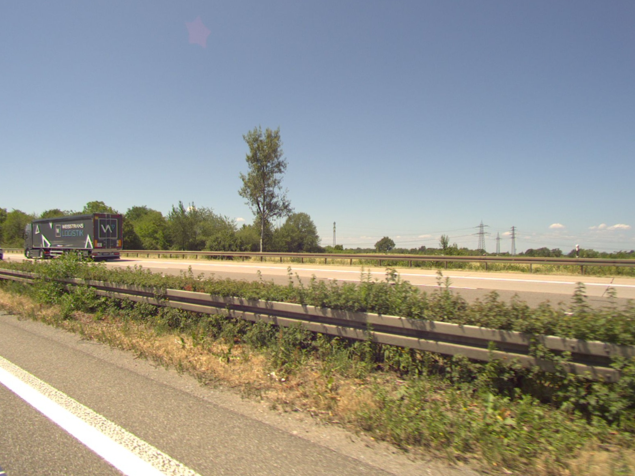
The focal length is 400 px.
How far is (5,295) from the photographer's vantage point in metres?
10.1

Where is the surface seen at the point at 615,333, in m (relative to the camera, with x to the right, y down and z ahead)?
(2.19, 0.69, 3.19)

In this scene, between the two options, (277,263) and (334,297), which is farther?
(277,263)

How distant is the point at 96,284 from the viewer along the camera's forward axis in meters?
7.85

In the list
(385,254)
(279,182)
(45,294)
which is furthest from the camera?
(279,182)

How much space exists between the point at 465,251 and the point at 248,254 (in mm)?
20003

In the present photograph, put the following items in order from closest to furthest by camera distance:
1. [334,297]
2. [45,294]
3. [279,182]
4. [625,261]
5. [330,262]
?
[45,294] → [334,297] → [625,261] → [330,262] → [279,182]

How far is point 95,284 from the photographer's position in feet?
25.8

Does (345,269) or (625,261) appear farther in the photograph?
(345,269)

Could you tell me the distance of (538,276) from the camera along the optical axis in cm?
1819

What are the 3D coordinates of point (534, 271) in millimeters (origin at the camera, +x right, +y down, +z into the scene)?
(10378, 1548, 20442)

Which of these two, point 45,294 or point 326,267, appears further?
point 326,267

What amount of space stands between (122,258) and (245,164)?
12917mm

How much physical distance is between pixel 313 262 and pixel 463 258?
1152 centimetres

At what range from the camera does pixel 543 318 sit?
357 centimetres

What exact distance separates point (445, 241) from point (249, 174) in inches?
755

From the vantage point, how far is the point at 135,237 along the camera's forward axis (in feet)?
108

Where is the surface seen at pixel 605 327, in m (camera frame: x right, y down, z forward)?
(2.14, 0.65, 3.21)

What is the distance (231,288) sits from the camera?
1416 cm

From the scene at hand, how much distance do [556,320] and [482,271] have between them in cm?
1830

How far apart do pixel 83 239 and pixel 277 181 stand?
17436 mm

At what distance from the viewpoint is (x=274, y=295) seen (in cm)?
1228

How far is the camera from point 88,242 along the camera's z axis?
3244 cm
